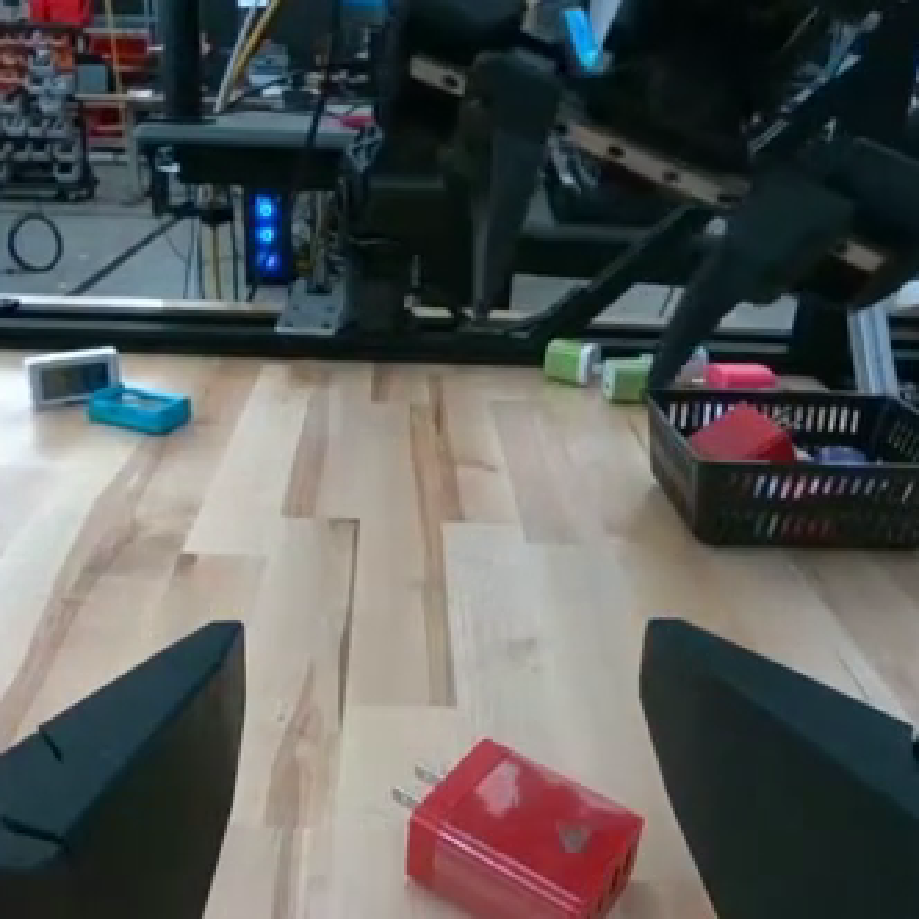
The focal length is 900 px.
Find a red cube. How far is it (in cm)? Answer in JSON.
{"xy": [524, 823], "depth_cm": 25.4}
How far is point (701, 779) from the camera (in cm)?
9.1
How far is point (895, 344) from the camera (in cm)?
72.7
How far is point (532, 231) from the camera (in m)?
0.994
